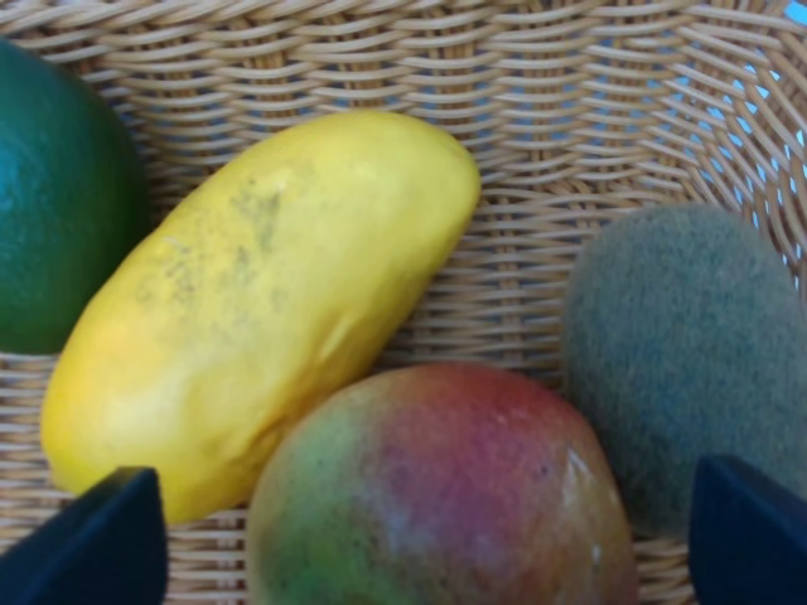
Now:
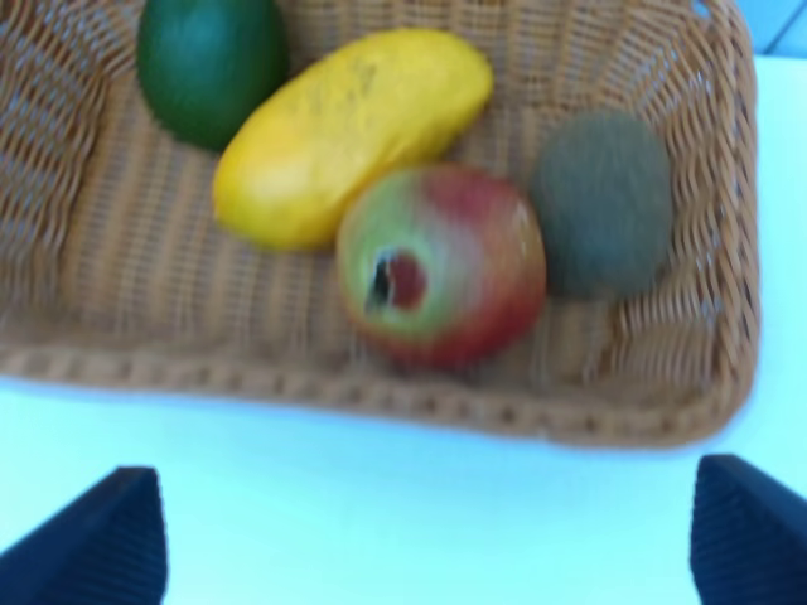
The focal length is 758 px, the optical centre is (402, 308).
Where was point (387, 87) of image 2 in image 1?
[303, 230]
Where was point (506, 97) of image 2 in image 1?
[500, 185]
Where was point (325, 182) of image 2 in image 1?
[218, 418]
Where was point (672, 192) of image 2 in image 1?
[803, 319]
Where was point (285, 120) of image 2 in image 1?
[134, 317]
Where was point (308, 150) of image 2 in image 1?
[179, 369]
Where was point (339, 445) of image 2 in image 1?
out of view
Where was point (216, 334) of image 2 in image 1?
out of view
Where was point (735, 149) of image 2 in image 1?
out of view
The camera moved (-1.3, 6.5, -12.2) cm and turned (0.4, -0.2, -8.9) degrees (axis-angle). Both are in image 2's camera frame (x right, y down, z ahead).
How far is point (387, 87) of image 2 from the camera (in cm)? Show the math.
Match in image 1: (303, 230)
Lens distortion: small
Without the rotation = (303, 230) rotated by (-0.4, 0.2, 8.9) degrees = (319, 221)
Shift in y = 221 - 87 = 134 px
Pixels from centre = 221 - 308 = -87 px
Depth = (focal length * move down - pixels from centre * move ahead) / shift = (758 * 6.5 - (-87) * (-12.2)) / 134 = (4927 - 1061.4) / 134 = 3865.6 / 134 = 28.8 cm
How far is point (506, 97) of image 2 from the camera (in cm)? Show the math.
Match in image 1: (500, 185)
Lens distortion: small
Without the rotation = (500, 185) rotated by (-0.4, 0.2, 8.9) degrees = (520, 207)
Shift in y = 207 - 97 = 110 px
Pixels from centre = 207 - 308 = -101 px
Depth = (focal length * move down - pixels from centre * move ahead) / shift = (758 * 6.5 - (-101) * (-12.2)) / 110 = (4927 - 1232.2) / 110 = 3694.8 / 110 = 33.6 cm
